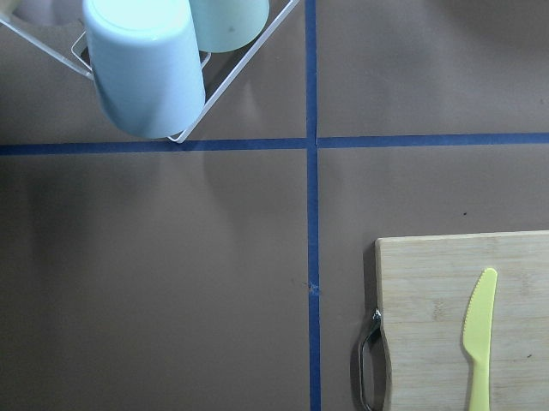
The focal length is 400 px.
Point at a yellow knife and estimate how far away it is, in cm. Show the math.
Location: (479, 338)
Edges: (462, 338), (491, 340)
Span in the image = sqrt((491 - 462)^2 + (340 - 338)^2) = 29 px
Real span ≈ 2.4 cm
Depth = focal length * real span / span in the image = 400 * 2.4 / 29 = 33.1 cm
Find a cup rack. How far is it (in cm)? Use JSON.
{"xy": [230, 79], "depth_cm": 36.2}
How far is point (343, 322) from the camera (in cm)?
36.0
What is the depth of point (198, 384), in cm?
36.4
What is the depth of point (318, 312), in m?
0.36
